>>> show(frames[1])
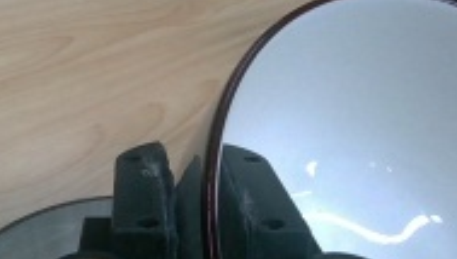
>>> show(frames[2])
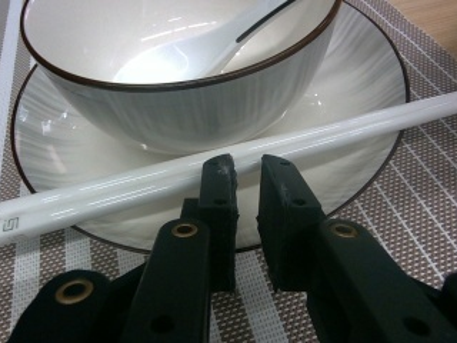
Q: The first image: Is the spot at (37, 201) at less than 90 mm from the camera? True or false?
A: false
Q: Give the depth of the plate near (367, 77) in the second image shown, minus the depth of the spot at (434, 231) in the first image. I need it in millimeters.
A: -44 mm
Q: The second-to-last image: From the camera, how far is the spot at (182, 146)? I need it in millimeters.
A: about 284 mm
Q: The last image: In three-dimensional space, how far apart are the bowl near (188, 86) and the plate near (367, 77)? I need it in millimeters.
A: about 110 mm
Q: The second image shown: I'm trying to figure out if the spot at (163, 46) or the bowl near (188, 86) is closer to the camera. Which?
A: the bowl near (188, 86)
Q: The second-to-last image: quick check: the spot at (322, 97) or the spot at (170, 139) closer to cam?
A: the spot at (322, 97)
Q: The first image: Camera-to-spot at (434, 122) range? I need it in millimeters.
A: about 195 mm
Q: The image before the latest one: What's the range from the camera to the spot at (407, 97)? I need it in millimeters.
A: about 193 mm
